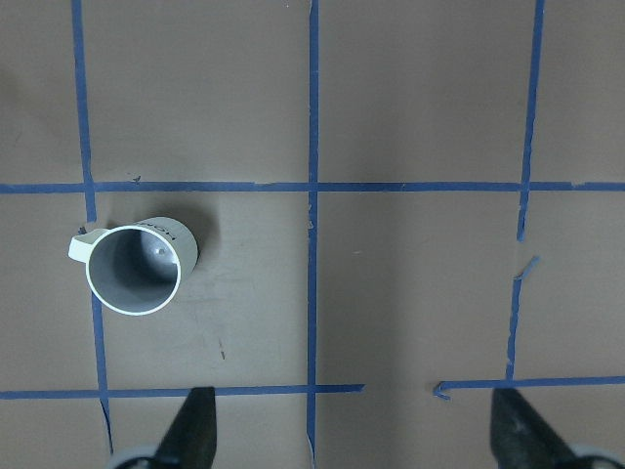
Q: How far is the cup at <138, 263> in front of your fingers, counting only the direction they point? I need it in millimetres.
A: Approx. 337 millimetres.
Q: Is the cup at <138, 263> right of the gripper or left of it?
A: I'd say left.
